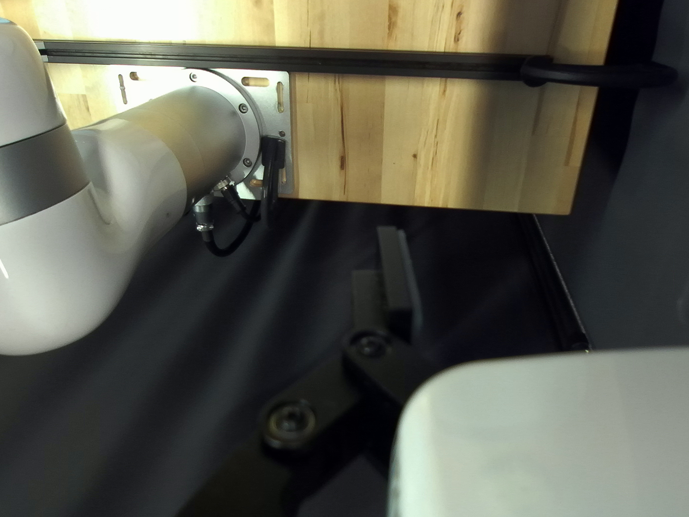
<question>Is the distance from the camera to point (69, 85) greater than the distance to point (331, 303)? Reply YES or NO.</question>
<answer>NO</answer>
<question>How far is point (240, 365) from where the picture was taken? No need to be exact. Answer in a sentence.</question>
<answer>Point (240, 365) has a depth from the camera of 64 centimetres.</answer>
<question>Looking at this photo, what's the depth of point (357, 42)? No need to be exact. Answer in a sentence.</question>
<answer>The distance between the lens and point (357, 42) is 47 centimetres.</answer>
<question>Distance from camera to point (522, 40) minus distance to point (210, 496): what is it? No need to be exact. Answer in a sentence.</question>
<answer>With point (210, 496) set to zero depth, point (522, 40) sits at 36 centimetres.</answer>
